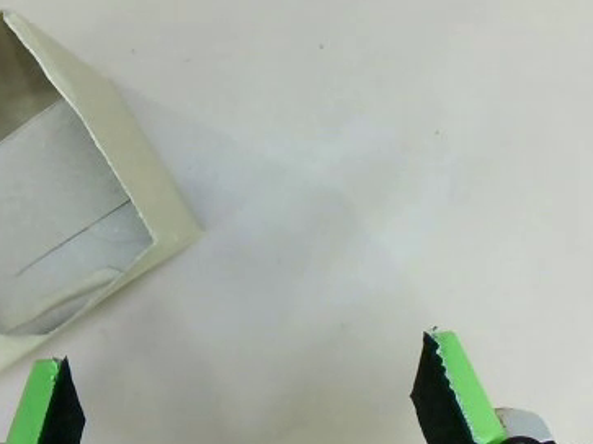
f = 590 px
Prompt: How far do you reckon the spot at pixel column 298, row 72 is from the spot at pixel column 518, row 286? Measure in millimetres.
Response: 127 millimeters

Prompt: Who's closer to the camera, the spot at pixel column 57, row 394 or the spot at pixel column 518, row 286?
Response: the spot at pixel column 57, row 394

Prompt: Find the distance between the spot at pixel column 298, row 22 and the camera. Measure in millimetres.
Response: 240 millimeters

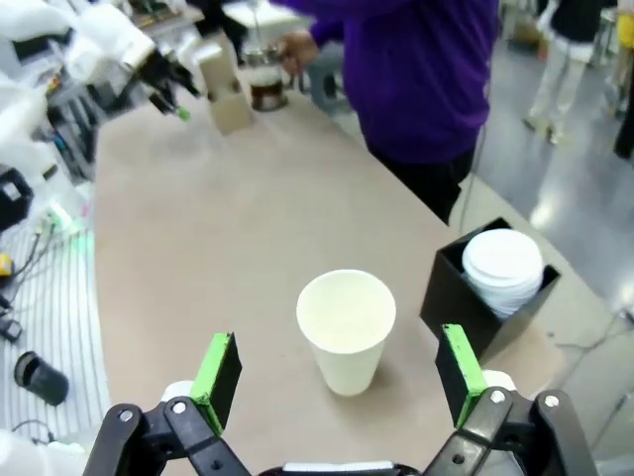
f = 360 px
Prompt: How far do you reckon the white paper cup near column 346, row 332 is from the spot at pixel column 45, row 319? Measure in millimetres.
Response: 764 millimeters

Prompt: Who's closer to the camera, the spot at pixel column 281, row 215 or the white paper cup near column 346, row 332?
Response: the white paper cup near column 346, row 332

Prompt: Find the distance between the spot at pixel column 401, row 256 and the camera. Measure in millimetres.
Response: 559 millimeters

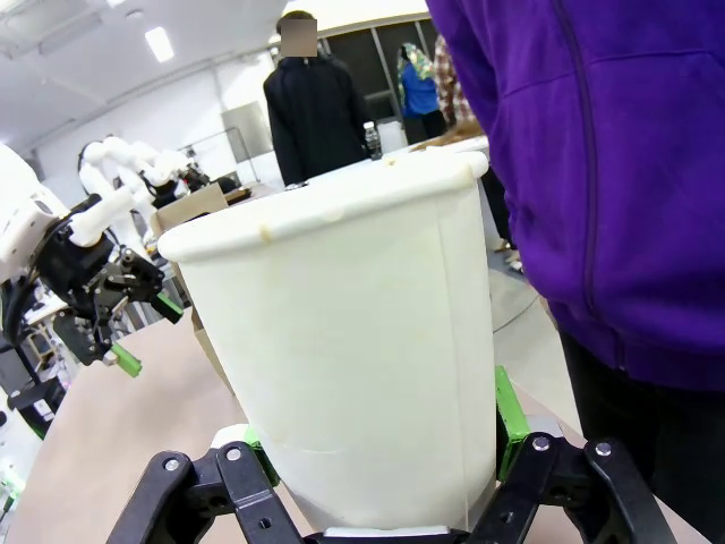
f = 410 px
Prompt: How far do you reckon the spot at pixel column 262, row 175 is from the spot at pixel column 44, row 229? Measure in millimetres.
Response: 5968 millimeters

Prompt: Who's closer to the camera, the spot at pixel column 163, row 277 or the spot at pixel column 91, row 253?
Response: the spot at pixel column 91, row 253

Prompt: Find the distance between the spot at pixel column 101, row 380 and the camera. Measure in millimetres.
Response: 603 millimeters

